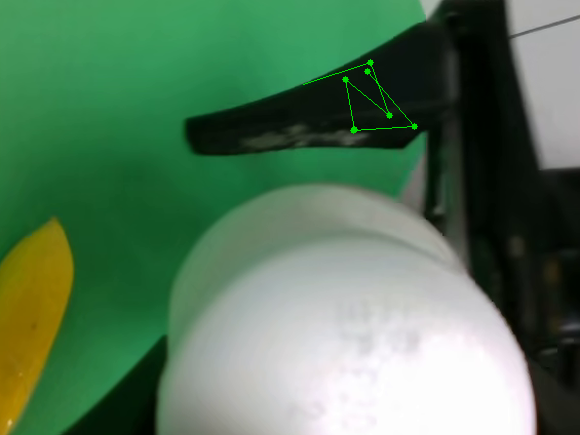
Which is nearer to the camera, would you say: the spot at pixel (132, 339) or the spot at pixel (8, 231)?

The spot at pixel (8, 231)

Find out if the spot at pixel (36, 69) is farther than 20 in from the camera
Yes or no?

No

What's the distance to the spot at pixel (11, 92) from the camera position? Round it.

12 in

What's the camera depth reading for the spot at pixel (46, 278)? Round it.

11 in

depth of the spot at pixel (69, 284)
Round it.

11 in

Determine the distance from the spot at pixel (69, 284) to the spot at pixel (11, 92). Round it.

4 in

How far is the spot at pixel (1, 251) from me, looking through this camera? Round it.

11 in

